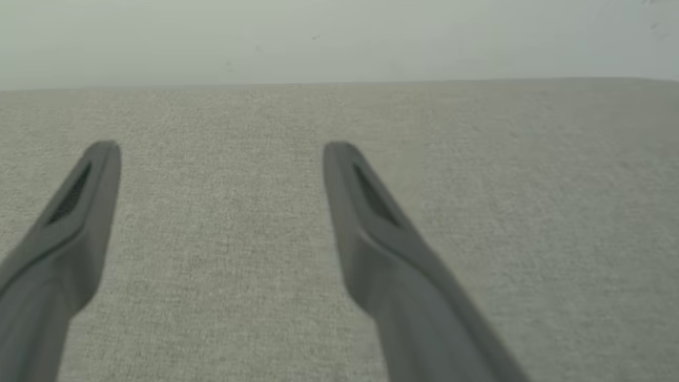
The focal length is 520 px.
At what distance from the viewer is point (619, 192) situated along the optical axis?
355mm

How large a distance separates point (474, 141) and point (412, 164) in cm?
5.7

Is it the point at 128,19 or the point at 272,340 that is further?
the point at 128,19

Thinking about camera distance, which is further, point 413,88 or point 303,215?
point 413,88

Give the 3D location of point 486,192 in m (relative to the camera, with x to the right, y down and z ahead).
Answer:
(0.088, -0.001, 0.347)

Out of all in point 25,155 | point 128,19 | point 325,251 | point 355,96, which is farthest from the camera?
point 128,19

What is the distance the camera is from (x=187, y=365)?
0.783ft

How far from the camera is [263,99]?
0.443 meters

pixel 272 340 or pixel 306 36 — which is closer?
pixel 272 340

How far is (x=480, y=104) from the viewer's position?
442 millimetres

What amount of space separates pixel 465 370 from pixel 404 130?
13.38 inches

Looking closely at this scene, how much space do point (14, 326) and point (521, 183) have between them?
0.332 meters

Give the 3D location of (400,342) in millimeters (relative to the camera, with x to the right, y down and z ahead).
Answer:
(8, 21, 79)

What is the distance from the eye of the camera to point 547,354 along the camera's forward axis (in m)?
0.265

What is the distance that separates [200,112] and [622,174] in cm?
29.9

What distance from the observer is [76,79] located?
623 millimetres

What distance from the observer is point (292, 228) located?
0.310 metres

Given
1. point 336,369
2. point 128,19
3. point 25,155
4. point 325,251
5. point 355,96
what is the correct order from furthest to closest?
point 128,19 → point 355,96 → point 25,155 → point 325,251 → point 336,369

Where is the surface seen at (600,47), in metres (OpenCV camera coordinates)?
(0.291, -0.165, 0.640)

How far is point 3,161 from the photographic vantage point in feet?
1.147

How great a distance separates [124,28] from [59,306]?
1.967 feet

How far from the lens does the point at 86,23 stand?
1.886 feet

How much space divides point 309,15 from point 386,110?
0.740ft
